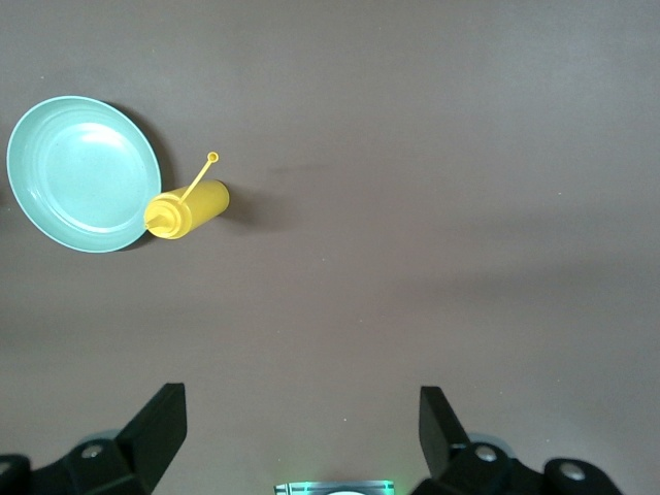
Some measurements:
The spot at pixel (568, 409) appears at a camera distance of 60.5 cm.
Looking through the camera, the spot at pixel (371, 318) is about 57.4 cm away.
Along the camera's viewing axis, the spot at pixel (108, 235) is 53.9 cm out.
